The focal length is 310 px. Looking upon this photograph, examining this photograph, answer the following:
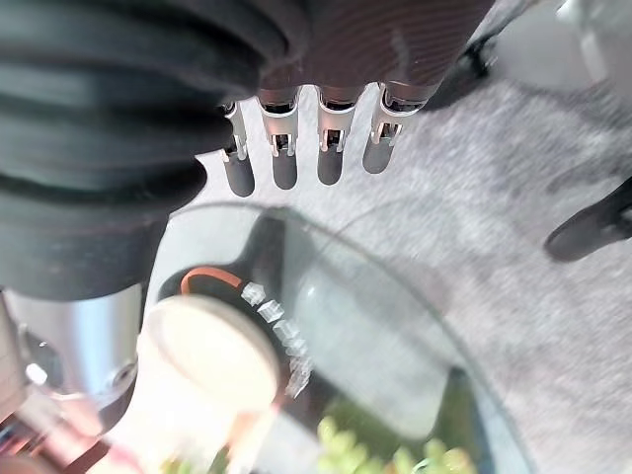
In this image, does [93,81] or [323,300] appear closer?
[93,81]

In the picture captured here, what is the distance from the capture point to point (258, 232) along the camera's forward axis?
32.3cm

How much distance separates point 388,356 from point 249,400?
0.194 metres

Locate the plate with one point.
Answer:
[207, 355]

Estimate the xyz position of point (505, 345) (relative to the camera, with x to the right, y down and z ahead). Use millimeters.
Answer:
(466, 206, 724)

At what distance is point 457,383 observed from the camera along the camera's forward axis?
0.332m

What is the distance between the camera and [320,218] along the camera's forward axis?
0.730 meters

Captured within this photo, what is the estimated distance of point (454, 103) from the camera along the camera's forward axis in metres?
0.531

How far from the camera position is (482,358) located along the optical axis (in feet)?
2.505

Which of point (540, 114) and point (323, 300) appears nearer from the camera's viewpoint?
point (323, 300)

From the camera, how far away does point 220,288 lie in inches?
14.69

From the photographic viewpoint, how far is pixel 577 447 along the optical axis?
0.792 metres

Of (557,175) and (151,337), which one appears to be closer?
(151,337)

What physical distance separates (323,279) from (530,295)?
1.814 feet

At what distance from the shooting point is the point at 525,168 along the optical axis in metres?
0.542

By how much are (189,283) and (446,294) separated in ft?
1.872

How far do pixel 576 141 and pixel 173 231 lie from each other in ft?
2.060

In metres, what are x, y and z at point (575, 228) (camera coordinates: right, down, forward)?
(0.470, -0.046, 0.541)
